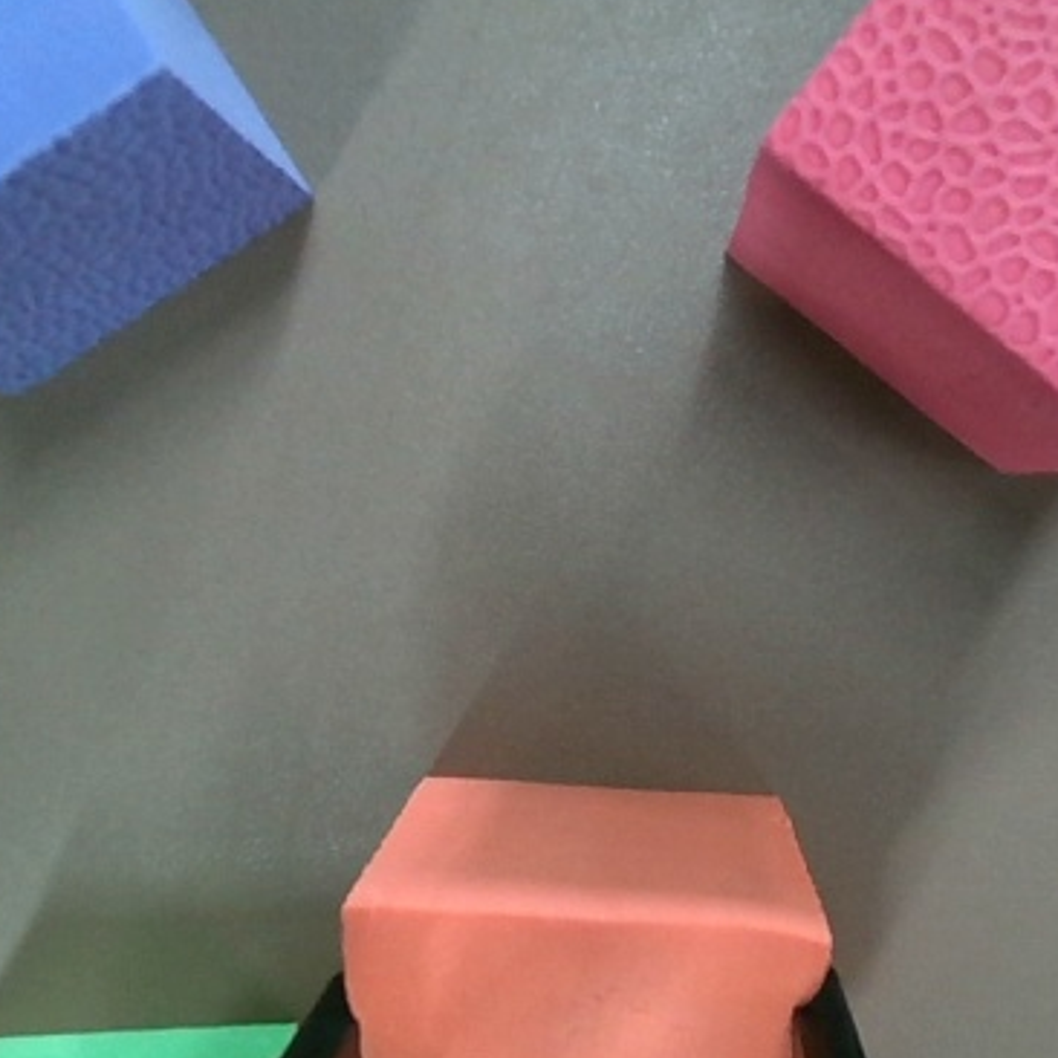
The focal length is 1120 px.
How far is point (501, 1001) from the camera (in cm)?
13.9
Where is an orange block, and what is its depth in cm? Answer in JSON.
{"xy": [582, 966], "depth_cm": 13.8}
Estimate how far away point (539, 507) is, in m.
0.19
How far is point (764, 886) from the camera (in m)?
0.15
